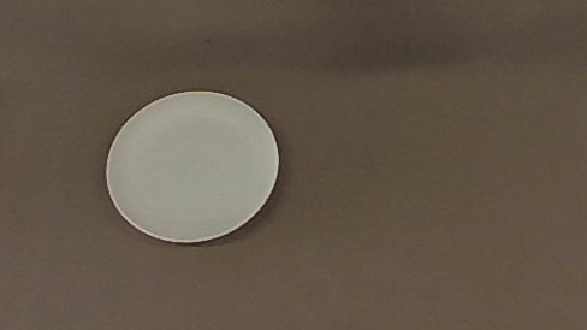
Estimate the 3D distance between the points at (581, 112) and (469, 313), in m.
0.350
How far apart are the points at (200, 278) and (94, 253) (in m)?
0.139
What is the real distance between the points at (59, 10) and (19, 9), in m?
0.062
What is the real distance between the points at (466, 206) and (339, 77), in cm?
26.6
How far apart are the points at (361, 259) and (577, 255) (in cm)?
27.5
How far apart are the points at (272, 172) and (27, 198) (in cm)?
32.3
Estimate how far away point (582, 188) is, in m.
0.988
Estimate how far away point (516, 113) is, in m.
1.062
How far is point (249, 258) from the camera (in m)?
0.925
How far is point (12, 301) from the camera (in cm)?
88.7
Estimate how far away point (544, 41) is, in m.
1.134
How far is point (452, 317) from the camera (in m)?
0.887
